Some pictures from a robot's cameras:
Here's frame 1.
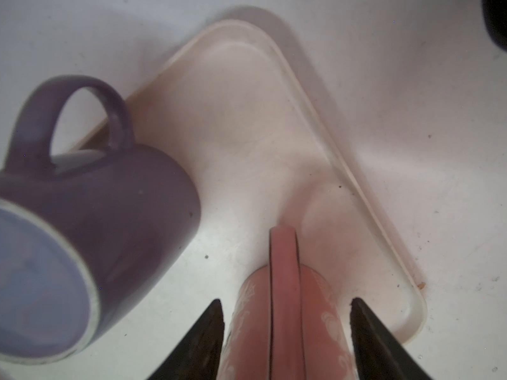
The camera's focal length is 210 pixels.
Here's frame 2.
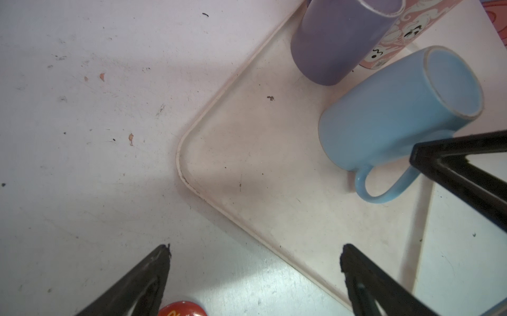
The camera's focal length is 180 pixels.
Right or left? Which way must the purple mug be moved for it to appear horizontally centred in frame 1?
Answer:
right
